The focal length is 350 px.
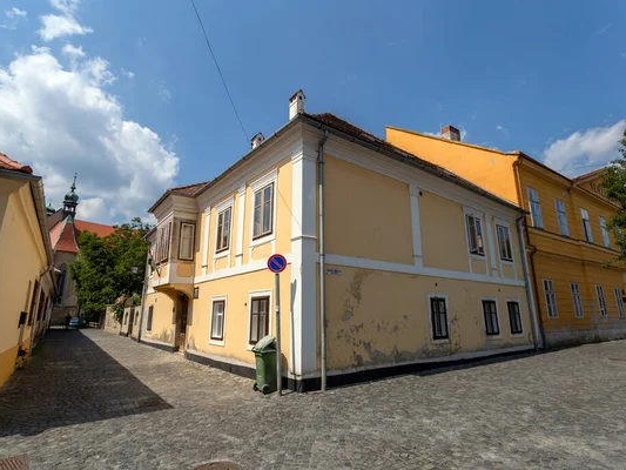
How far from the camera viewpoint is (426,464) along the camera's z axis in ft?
13.0

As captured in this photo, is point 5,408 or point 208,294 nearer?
point 5,408

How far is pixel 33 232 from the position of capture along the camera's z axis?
8977 mm

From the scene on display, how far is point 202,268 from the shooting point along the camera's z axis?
12727 mm

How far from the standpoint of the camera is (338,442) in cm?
463

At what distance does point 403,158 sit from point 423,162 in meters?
1.99

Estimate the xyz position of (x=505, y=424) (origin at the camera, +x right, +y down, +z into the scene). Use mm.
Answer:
(2886, 2841, 5203)

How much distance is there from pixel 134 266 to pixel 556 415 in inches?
1174

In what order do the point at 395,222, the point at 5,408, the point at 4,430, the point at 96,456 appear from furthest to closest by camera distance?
the point at 395,222, the point at 5,408, the point at 4,430, the point at 96,456

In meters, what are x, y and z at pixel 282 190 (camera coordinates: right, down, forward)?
(-0.81, -1.16, 9.10)

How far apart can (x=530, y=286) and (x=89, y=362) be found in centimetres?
1723

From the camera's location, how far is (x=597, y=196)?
19891 mm

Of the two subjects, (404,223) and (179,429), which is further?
(404,223)

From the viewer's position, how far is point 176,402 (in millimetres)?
6817

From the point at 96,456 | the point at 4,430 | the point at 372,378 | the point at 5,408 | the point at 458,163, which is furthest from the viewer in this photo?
the point at 458,163

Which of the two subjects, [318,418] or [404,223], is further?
[404,223]

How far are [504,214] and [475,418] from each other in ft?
36.8

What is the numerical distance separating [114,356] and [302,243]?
10.6 metres

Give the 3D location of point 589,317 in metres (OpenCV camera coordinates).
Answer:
(13.34, 3.99, 16.78)

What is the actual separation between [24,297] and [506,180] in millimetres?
18310

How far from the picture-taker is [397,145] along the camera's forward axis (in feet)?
63.8

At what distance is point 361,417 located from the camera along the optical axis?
5625 mm

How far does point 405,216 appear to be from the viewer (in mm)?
10451
